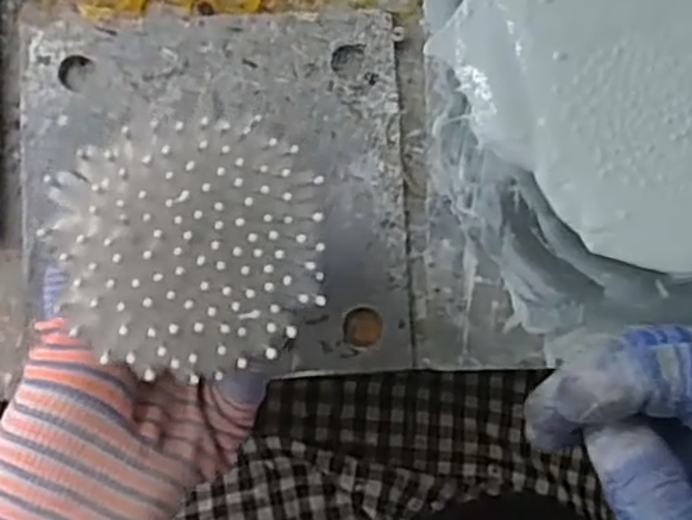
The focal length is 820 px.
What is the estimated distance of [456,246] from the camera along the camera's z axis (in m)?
0.43

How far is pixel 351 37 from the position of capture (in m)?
0.44

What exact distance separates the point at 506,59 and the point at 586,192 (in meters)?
0.08

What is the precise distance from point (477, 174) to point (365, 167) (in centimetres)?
5.9

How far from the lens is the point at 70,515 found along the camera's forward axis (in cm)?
30.3

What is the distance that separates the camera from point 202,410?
1.099 ft

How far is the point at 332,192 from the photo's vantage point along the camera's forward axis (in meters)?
0.43

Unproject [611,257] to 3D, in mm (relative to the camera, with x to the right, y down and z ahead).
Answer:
(142, -1, 426)

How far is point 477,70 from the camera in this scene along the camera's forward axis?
0.43 m

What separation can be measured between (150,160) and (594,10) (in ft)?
0.90

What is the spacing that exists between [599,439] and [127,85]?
0.30 metres

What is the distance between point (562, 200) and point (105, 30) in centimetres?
25.7

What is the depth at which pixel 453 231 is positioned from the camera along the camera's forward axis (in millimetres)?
431

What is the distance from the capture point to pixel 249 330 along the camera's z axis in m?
0.27

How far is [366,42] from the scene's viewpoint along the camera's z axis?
0.44m

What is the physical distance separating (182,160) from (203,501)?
289 mm

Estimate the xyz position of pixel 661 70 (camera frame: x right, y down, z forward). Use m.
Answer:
(0.172, -0.103, 0.426)

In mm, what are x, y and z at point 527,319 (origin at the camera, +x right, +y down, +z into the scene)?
(96, 31, 426)
